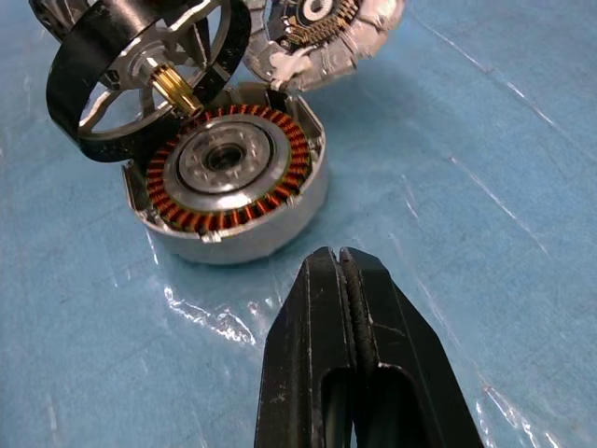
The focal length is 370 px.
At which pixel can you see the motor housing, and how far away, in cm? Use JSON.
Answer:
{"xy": [233, 187], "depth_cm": 16.2}

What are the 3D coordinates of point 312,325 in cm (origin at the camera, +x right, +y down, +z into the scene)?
(0.4, 1.8, 6.7)

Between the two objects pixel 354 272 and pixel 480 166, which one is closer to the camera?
pixel 354 272

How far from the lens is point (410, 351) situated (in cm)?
6.3

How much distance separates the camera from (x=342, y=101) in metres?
0.221

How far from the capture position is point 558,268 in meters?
0.156

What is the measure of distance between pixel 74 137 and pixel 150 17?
0.171 ft

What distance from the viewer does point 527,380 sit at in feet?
0.451

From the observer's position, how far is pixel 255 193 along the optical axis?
0.159 metres

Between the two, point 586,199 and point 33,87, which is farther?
point 33,87

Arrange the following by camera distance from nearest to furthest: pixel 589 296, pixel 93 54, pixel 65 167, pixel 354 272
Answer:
pixel 354 272 → pixel 93 54 → pixel 589 296 → pixel 65 167

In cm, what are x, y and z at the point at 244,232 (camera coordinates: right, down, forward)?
(-1.9, 0.3, 14.8)

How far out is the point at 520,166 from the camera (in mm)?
184

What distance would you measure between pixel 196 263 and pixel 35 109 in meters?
0.181

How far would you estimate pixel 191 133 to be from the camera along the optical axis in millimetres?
182

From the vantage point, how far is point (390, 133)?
204 mm

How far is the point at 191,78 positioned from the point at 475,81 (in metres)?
0.164

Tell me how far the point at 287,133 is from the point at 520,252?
0.118 m
